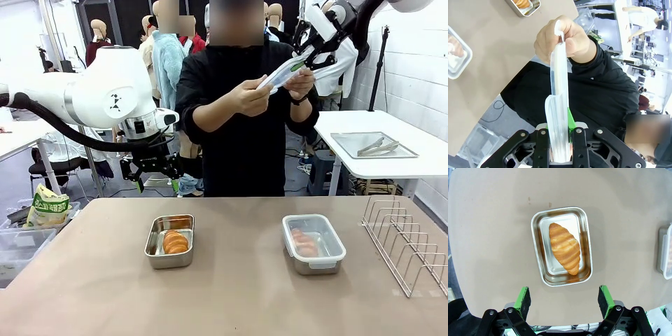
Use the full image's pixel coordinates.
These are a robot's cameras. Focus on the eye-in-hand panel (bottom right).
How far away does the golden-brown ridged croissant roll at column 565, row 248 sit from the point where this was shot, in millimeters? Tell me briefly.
The camera is 297 mm from the golden-brown ridged croissant roll at column 565, row 248.
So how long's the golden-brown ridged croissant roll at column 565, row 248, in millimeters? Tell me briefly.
Best guess, 128 mm.
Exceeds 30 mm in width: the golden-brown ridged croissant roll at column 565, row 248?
Yes
